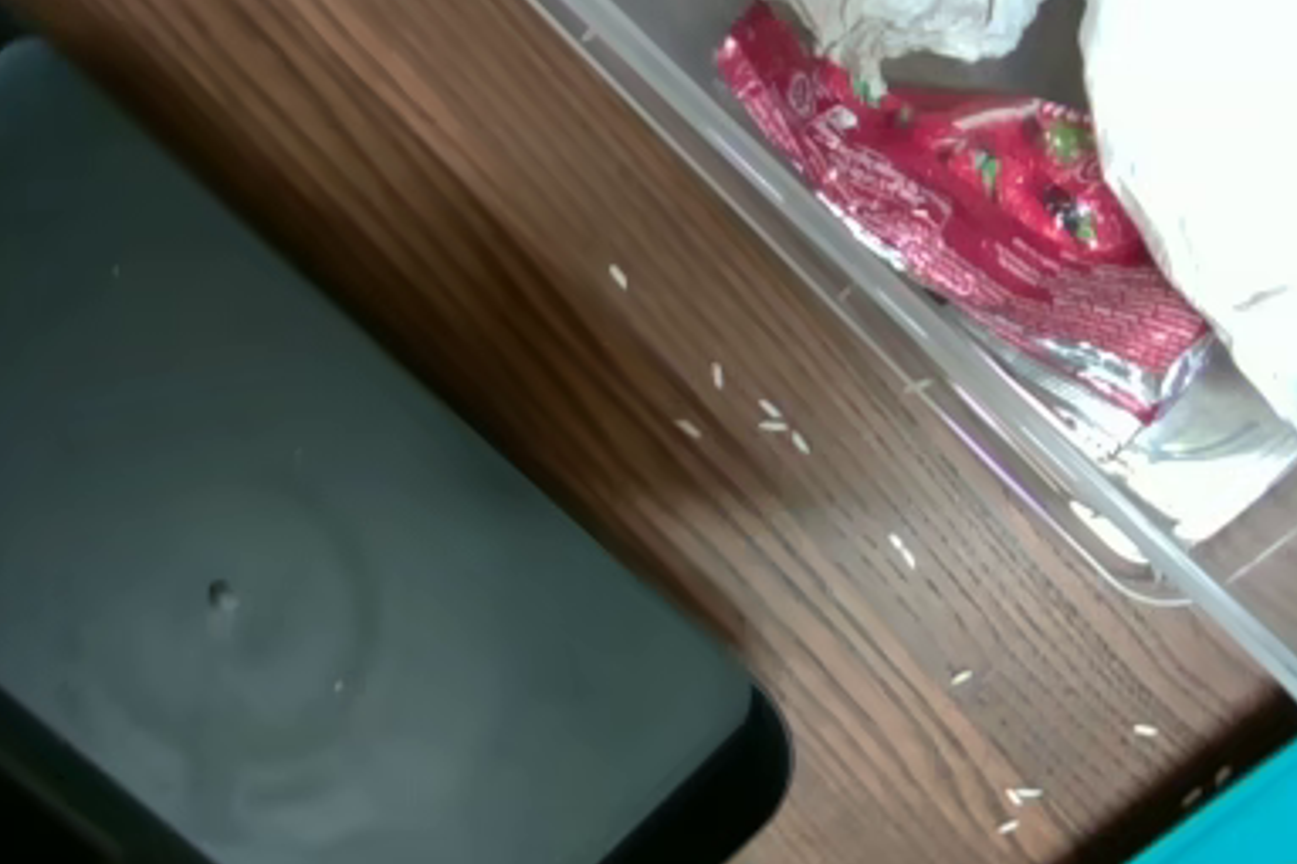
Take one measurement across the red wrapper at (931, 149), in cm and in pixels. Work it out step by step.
Actual size: about 12.0 cm
Endpoints: (746, 17), (1204, 344)
Size in the image = sqrt((1204 - 746)^2 + (344 - 17)^2) = 563 px
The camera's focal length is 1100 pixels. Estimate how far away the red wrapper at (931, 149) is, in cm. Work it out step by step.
Depth = focal length * actual size / size in the image = 1100 * 12.0 / 563 = 23.4 cm
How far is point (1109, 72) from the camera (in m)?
0.224
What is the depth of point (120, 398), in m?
0.281
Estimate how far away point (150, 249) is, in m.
0.273
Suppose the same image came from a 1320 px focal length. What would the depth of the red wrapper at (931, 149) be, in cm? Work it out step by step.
Depth = focal length * actual size / size in the image = 1320 * 12.0 / 563 = 28.1 cm
